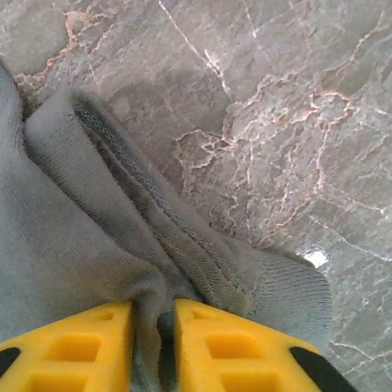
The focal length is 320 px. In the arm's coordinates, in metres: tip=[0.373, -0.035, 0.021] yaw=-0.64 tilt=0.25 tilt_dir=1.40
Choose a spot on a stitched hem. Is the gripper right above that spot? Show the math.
Stitched hem: pixel (151, 191)
Where the gripper would land: (153, 313)
Offset right in the picture ≈ 0.000 m
Offset up in the picture ≈ 0.037 m
Picture right, in the arm's axes = (cos(yaw), sin(yaw)) = (cos(-0.64), sin(-0.64)) = (0.802, -0.597)
Picture up, in the arm's axes = (-sin(yaw), cos(yaw)) = (0.597, 0.802)
Move = offset right * picture right + offset up * picture up = 0.000 * (0.802, -0.597) + 0.037 * (0.597, 0.802) = (0.022, 0.030) m
Goal = tip + move = (0.373, -0.035) + (0.022, 0.030) = (0.395, -0.005) m
Length of the move = sqrt(0.022^2 + 0.030^2) = 0.037 m
Lined up (within 0.02 m)? 0.037 >= 0.02, so no
